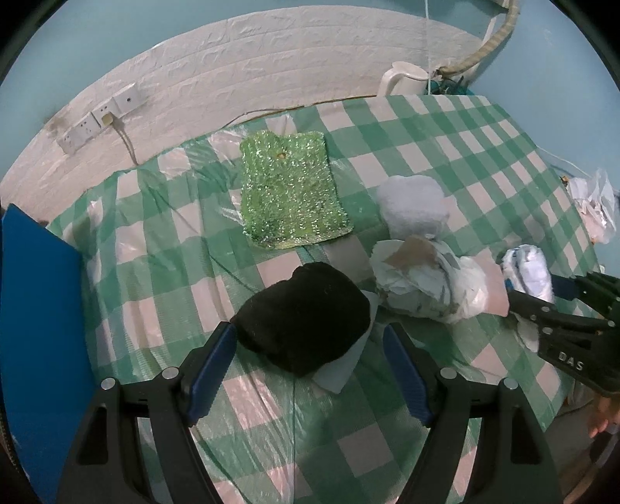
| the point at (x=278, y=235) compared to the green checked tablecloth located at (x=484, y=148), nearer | The point at (x=278, y=235) |
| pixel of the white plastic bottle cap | Not in frame |
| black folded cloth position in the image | (x=306, y=313) |
